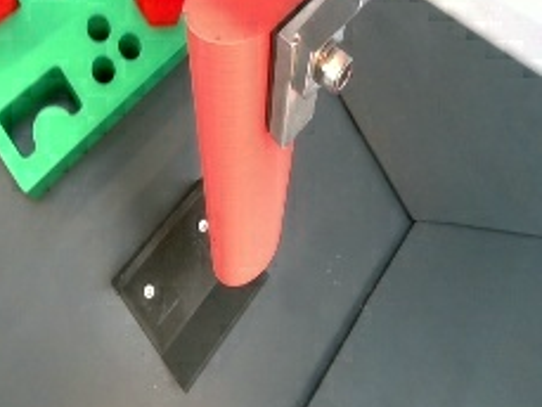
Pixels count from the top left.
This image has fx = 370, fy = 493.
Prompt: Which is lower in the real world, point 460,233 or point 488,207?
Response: Point 460,233.

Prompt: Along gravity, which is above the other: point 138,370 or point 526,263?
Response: Point 526,263.

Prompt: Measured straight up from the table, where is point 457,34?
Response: 11.5 cm.

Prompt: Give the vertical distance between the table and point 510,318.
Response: 9.9 cm.

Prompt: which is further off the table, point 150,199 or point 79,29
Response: Point 79,29.

